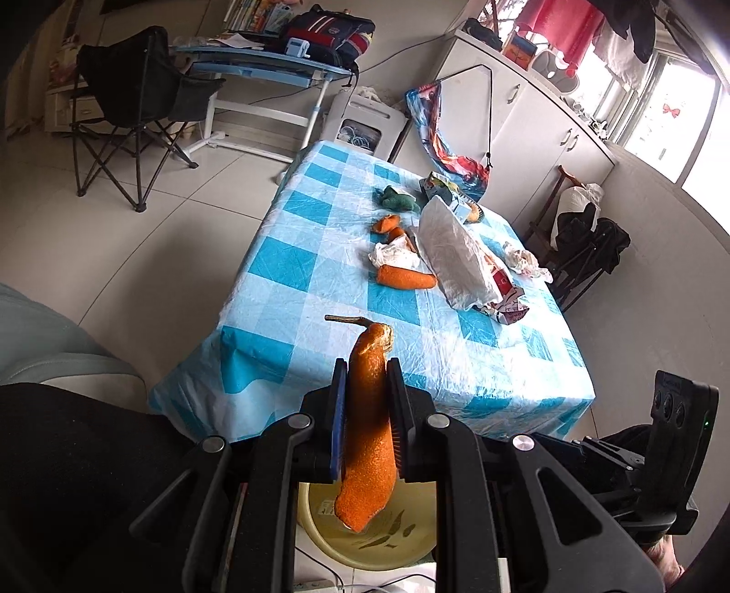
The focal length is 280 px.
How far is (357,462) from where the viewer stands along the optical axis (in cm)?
9.3

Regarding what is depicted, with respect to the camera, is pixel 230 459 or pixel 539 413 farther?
pixel 539 413

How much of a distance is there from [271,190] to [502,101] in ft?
3.820

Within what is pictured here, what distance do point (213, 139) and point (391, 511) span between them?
5.735ft

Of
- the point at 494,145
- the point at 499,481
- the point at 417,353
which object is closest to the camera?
the point at 499,481

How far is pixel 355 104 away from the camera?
3.516 ft

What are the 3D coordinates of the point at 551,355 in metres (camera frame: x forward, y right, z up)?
(0.320, 0.261, -0.081)

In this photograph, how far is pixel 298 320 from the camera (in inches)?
8.39

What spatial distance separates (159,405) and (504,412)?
397 mm

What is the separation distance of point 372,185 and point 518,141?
1177 mm

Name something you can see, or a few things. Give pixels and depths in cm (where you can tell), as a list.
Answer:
- yellow basin (316, 507)
- white plastic bag (456, 254): 33.2 cm
- blue checked tablecloth (320, 254): 27.8 cm
- tissue (395, 254): 30.1 cm
- folding chair (132, 105)

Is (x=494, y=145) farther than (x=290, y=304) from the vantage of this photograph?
Yes

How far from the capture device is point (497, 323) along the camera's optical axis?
320mm

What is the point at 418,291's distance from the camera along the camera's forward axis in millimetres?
301

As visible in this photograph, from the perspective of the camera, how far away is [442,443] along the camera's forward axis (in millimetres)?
70

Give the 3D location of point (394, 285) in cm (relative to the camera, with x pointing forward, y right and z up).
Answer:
(28.1, 3.2, 1.1)

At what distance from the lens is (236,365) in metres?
0.184

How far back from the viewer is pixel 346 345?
0.706 feet
